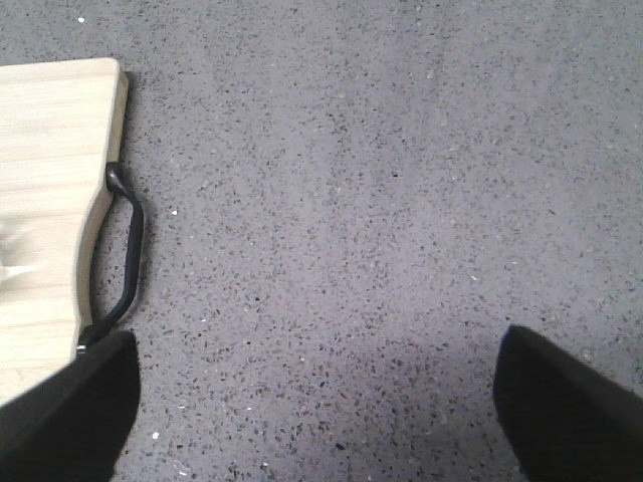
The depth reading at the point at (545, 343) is 0.105 meters.
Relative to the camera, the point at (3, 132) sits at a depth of 0.293 meters.
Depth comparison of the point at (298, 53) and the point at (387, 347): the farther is the point at (298, 53).
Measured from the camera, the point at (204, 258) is 0.270 meters away.
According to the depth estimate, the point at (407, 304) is 0.254 meters from the camera.
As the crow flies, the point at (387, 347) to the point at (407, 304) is 0.025 meters.
